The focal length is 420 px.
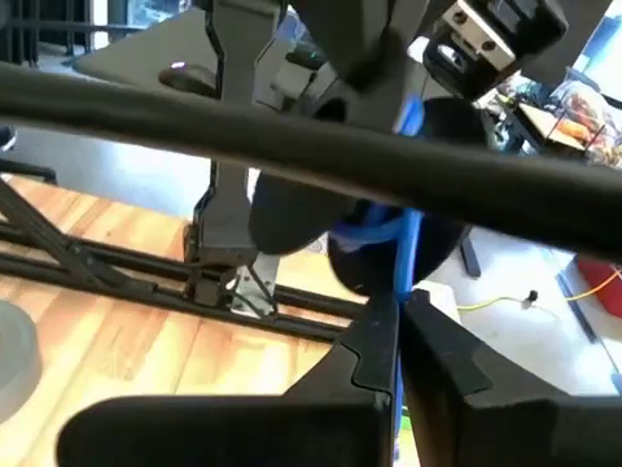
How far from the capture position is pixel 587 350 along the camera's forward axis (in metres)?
1.918

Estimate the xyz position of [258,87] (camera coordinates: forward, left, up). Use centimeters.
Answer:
(82.5, 9.9, 28.3)

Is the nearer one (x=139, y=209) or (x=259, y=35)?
(x=259, y=35)

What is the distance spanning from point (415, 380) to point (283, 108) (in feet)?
2.351

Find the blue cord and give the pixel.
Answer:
[403, 265]

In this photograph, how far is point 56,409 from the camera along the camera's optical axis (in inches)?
17.32

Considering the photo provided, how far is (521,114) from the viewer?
6.464ft

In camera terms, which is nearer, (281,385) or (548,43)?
(548,43)

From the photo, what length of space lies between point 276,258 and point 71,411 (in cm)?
31.4

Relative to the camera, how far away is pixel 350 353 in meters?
0.069

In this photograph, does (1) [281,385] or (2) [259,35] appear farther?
(1) [281,385]

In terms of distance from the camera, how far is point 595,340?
6.561 ft

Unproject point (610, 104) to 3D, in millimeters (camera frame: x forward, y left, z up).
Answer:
(2958, -2306, 997)

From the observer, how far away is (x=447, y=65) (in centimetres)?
19.0

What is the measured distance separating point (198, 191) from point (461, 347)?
2.023 meters

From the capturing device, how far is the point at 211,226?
0.485 metres

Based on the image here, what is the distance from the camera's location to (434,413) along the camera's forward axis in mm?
69

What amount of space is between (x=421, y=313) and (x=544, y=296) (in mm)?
2481
